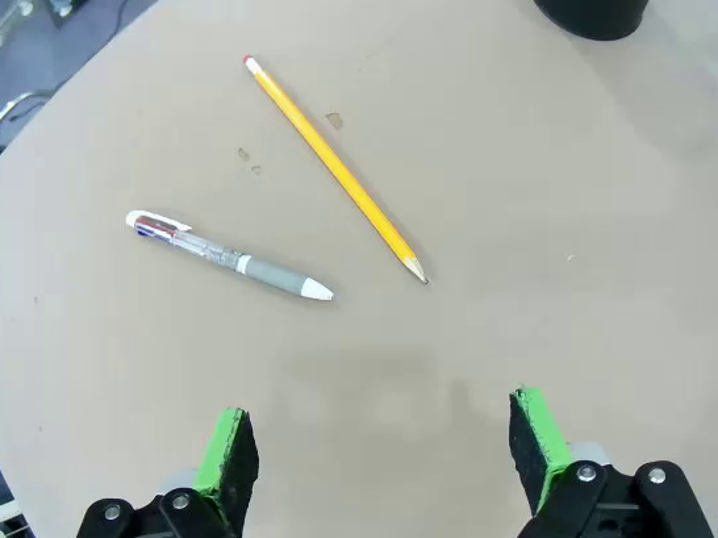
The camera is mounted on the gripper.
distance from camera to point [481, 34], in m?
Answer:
0.263 metres
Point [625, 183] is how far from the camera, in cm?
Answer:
23.8 centimetres
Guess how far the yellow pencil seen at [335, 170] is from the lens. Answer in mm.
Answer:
260 millimetres
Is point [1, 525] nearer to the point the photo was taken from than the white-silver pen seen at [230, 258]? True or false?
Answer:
false
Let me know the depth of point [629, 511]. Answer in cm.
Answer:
8.3 centimetres
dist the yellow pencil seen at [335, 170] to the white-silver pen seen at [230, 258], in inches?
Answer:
3.0 inches
